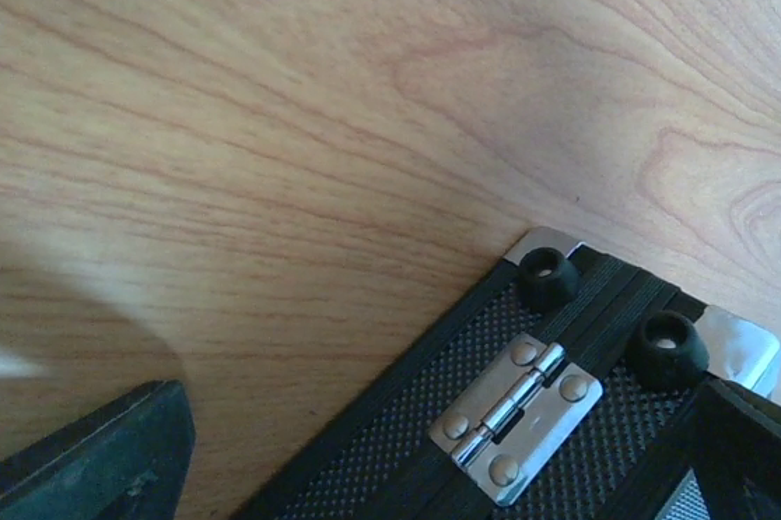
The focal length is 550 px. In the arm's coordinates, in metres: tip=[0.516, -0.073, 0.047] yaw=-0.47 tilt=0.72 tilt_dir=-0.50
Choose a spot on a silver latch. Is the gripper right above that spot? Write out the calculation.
Silver latch: pixel (501, 431)
Where the gripper would land: (338, 325)
Gap right in the picture ≈ 0.012 m
Gap up in the picture ≈ -0.011 m
Picture right, in the arm's axes = (cos(yaw), sin(yaw)) = (cos(-0.47), sin(-0.47)) = (0.892, -0.453)
Picture up, in the arm's axes = (-sin(yaw), cos(yaw)) = (0.453, 0.892)
Move = gap right × picture right + gap up × picture up = 0.012 × (0.892, -0.453) + (-0.011) × (0.453, 0.892) = (0.006, -0.015) m
New position = tip + move = (0.516, -0.073) + (0.006, -0.015) = (0.522, -0.088) m
Distance to move = √(0.006² + (-0.015)²) = 0.016 m
Lined up (within 0.02 m)? 0.016 < 0.02, so yes
